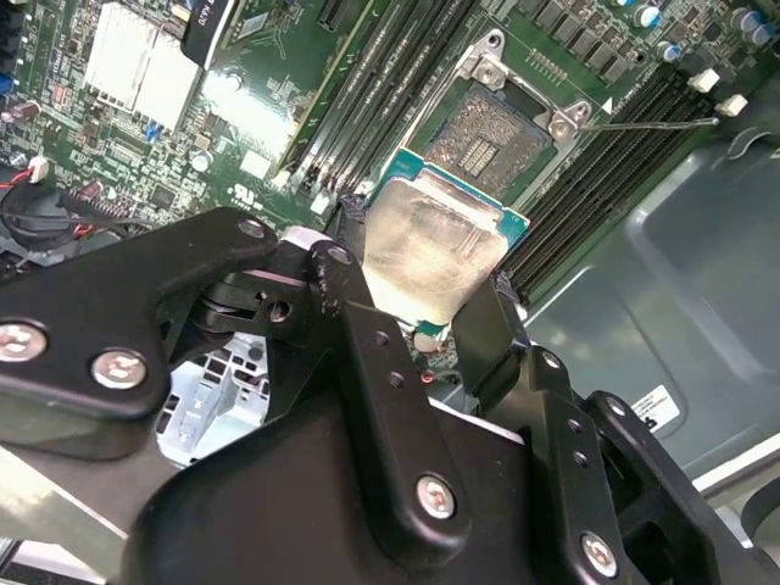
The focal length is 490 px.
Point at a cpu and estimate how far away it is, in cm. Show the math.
Location: (434, 250)
Edge pixels: (366, 212), (481, 278)
Size in the image = sqrt((481 - 366)^2 + (278 - 212)^2) = 133 px
Actual size: about 4.1 cm
Depth = focal length * actual size / size in the image = 490 * 4.1 / 133 = 15.1 cm
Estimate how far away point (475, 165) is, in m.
0.25
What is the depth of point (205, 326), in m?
0.10
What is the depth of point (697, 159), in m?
0.25
